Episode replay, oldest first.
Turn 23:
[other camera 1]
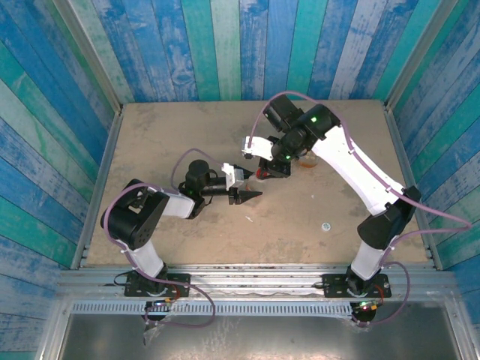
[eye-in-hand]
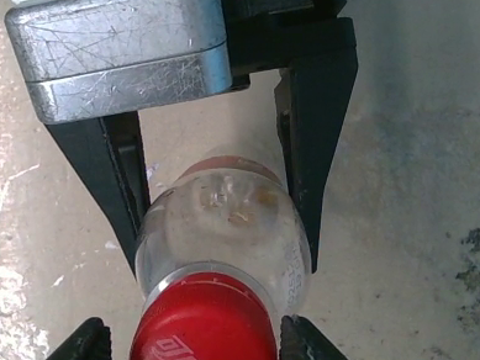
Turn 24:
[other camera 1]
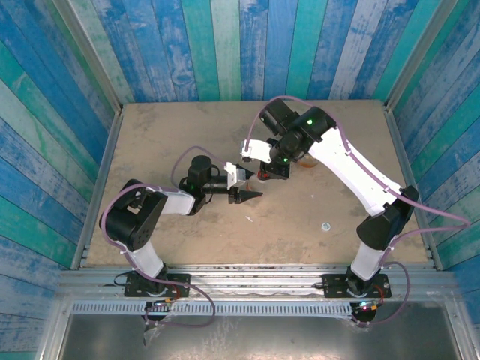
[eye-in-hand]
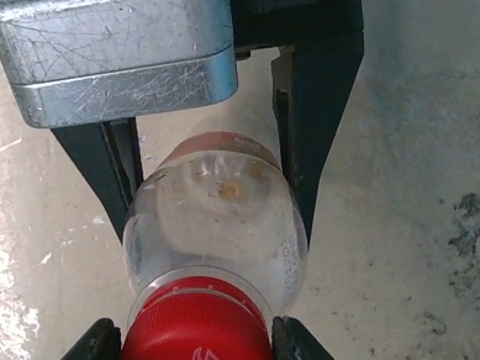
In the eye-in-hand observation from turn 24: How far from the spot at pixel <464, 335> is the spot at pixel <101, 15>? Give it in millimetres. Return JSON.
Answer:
{"value_mm": 351}
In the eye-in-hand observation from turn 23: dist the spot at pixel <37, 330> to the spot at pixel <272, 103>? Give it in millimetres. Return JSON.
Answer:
{"value_mm": 230}
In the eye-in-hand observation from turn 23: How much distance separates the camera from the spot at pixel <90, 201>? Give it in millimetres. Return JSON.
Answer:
{"value_mm": 331}
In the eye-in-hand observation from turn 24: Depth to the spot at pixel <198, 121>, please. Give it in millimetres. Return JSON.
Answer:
{"value_mm": 326}
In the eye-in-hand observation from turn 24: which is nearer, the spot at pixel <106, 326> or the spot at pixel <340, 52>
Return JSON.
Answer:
{"value": "spot at pixel <106, 326>"}
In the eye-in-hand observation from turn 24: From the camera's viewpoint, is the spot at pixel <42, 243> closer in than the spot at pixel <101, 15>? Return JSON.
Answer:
{"value": false}
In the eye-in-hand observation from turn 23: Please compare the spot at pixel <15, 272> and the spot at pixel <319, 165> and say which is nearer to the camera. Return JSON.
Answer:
{"value": "spot at pixel <319, 165>"}
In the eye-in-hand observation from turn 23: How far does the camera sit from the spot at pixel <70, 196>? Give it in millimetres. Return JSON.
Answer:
{"value_mm": 330}
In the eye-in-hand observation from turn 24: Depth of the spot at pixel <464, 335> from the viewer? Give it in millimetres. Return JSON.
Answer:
{"value_mm": 359}
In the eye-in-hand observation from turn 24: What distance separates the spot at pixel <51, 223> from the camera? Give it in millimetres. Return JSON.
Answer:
{"value_mm": 318}
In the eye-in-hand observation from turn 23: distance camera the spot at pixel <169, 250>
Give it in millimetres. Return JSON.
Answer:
{"value_mm": 145}
